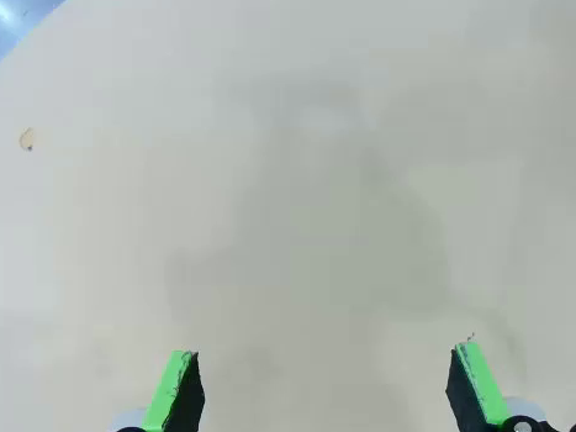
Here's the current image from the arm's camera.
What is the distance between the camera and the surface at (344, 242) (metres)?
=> 0.241 metres
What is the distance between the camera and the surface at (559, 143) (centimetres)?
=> 22.7 centimetres
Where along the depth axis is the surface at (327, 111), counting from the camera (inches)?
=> 10.0 inches
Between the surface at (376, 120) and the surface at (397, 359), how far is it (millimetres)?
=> 134 millimetres
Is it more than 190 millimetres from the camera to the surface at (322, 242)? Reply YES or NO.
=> YES
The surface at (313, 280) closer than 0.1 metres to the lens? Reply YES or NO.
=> NO
